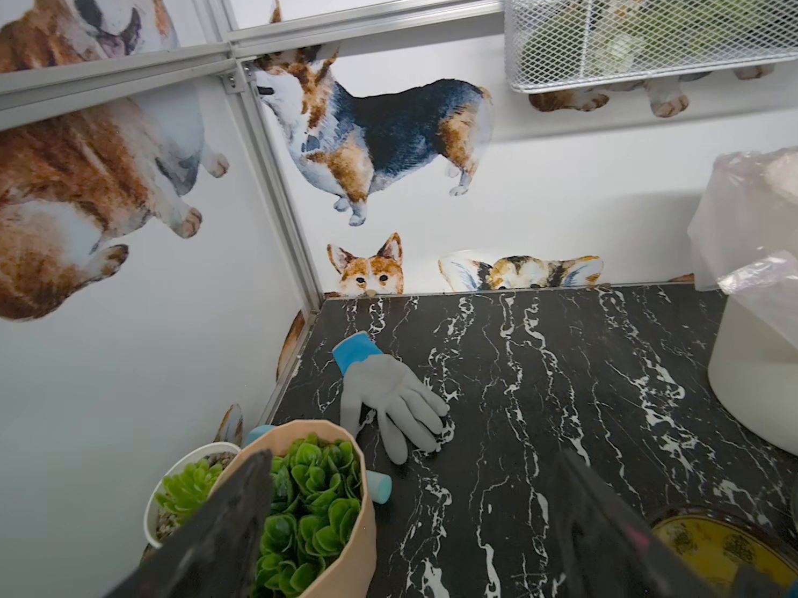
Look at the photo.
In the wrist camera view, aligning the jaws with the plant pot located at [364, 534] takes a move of 0.038 m left and 0.209 m down.
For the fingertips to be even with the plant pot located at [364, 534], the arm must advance 0.099 m.
